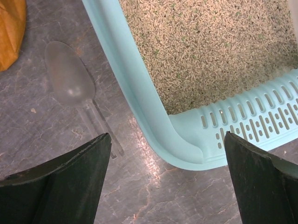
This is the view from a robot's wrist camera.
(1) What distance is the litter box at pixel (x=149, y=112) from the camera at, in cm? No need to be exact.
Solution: About 24 centimeters.
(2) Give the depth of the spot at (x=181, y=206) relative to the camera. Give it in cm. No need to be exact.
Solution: About 38 centimeters.
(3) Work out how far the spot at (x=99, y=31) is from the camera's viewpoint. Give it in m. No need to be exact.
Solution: About 0.25 meters.
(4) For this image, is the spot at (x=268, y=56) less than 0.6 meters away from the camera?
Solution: Yes.
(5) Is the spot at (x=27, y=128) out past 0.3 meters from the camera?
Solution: Yes.
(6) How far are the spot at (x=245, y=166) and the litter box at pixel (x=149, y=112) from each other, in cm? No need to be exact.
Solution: About 15 centimeters.
